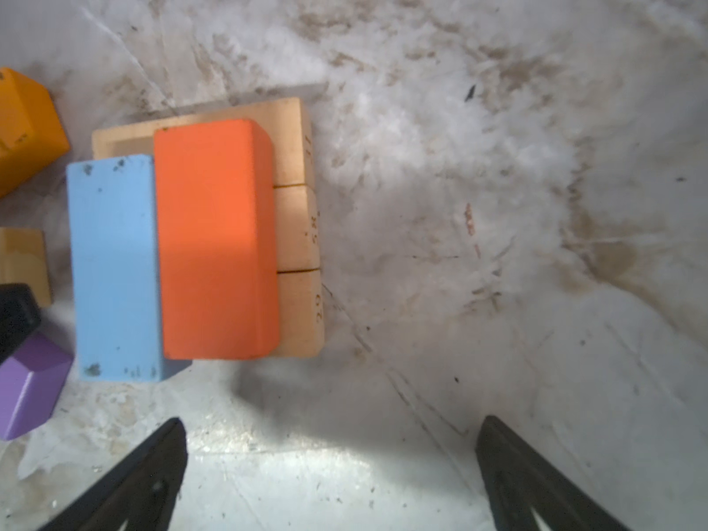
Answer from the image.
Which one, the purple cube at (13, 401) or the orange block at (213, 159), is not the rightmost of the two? the purple cube
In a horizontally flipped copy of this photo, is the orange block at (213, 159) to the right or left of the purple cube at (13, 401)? left
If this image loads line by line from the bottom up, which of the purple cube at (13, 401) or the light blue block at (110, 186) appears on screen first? the purple cube
